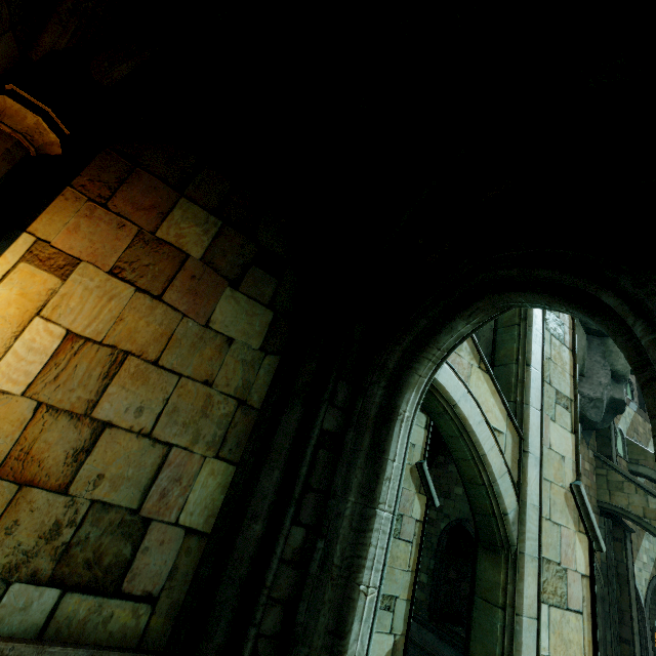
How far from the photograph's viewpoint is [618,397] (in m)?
16.5

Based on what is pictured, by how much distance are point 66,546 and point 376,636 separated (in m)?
8.48

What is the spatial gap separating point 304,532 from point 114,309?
338 centimetres

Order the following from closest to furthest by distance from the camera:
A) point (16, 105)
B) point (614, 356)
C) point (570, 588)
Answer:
point (16, 105), point (570, 588), point (614, 356)

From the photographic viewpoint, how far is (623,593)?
1487 centimetres

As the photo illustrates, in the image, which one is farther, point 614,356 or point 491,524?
point 614,356

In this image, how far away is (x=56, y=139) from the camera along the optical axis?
338 cm

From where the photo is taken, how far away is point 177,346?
4.07 metres

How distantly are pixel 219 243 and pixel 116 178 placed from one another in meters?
1.42

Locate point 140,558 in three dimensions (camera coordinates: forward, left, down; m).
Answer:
(3.42, 1.95, 2.40)

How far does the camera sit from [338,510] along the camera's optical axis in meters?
3.77

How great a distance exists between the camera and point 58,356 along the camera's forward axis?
3443 mm

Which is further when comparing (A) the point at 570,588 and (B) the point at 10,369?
(A) the point at 570,588

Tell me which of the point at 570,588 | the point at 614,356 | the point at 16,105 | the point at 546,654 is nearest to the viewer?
the point at 16,105

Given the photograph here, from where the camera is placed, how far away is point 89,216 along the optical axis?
3.89m

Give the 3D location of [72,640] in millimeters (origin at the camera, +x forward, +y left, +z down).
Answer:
(3023, 2357, 2877)

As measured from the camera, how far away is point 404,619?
28.8 ft

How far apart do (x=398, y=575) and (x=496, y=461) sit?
18.4 ft

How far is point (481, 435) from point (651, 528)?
16.9 m

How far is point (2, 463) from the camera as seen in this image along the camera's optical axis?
304 centimetres

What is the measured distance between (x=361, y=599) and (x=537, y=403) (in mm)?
5315

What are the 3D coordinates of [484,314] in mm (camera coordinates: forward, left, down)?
(3930, -1873, -166)

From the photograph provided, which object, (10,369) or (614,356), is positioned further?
(614,356)
